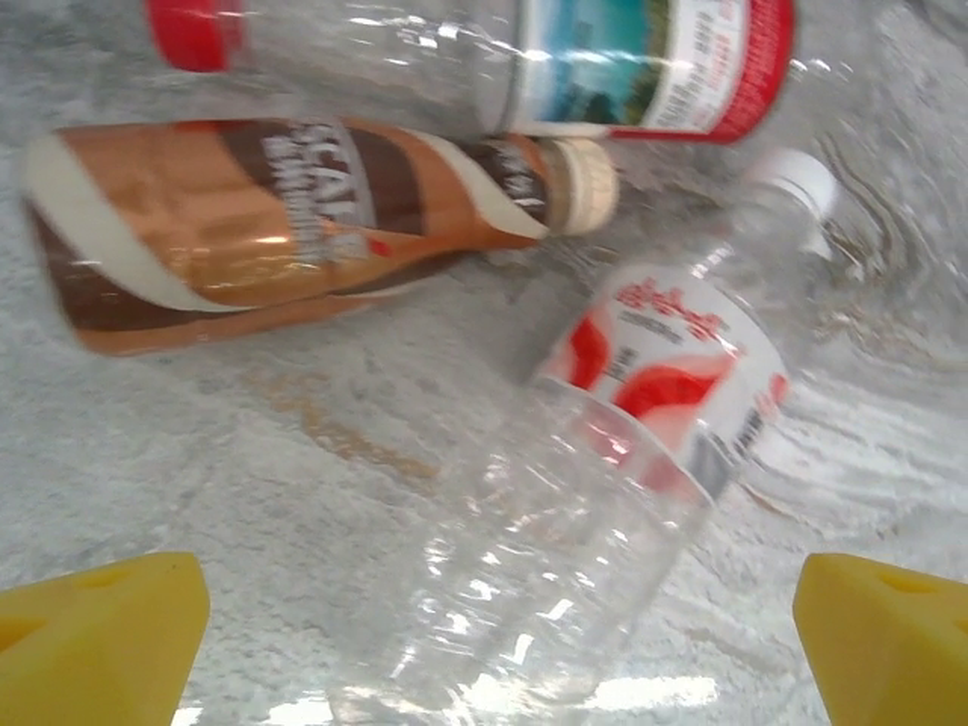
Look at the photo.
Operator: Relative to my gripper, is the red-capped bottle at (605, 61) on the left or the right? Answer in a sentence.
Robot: To center on the red-capped bottle at (605, 61), the arm must translate right.
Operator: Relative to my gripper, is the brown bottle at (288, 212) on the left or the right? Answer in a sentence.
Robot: To center on the brown bottle at (288, 212), the arm must translate left.
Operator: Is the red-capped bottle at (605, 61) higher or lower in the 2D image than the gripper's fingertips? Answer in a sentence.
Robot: In the 2D image, the red-capped bottle at (605, 61) appears higher than the gripper's fingertips.
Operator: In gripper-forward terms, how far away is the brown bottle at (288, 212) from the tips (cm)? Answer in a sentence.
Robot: Moving straight along its axis, the tool tip reaches the level of the brown bottle at (288, 212) after 7.8 centimetres.
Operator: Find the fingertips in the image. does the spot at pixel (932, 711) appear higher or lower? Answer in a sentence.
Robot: In the image, the spot at pixel (932, 711) appears lower than the fingertips.
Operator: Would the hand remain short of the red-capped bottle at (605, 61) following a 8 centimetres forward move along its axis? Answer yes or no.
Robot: yes
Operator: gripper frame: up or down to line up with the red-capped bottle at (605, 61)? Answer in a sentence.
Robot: To aim directly at the red-capped bottle at (605, 61), the end effector must shift, in its own frame, up.
